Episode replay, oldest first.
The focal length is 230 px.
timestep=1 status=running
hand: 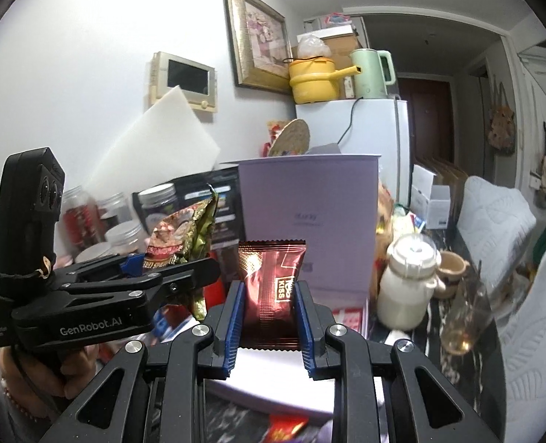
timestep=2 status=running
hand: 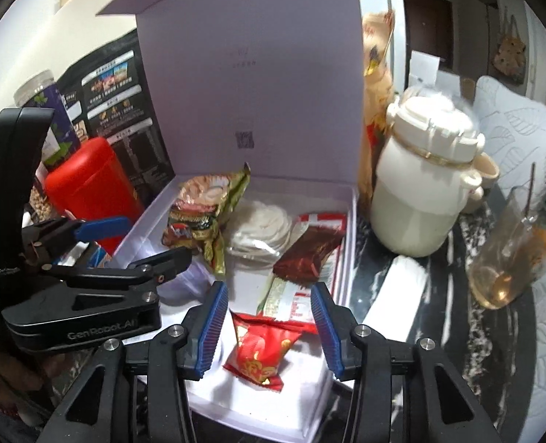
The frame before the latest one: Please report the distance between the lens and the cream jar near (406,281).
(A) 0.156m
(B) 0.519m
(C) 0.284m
(C)
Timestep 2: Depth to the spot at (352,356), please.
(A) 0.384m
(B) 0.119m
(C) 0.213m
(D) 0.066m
(D)
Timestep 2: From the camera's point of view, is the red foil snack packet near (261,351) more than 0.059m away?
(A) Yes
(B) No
(A)
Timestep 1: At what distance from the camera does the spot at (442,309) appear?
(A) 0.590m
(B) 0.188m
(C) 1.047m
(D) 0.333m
(D)
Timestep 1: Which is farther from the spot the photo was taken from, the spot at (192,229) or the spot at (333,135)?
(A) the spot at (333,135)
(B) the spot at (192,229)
(A)
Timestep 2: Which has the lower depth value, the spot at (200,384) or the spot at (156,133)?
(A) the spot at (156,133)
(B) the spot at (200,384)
(B)
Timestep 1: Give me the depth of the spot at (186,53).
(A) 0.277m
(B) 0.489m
(B)
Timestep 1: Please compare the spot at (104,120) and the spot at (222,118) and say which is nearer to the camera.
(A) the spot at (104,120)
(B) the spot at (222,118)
(A)
